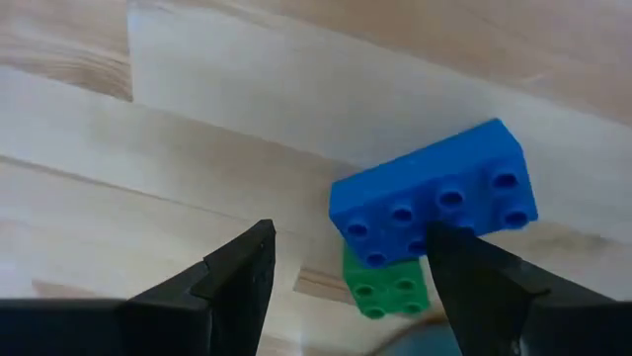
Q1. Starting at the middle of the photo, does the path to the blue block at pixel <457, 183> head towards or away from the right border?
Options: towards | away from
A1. towards

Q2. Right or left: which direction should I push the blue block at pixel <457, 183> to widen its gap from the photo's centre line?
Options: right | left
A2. right

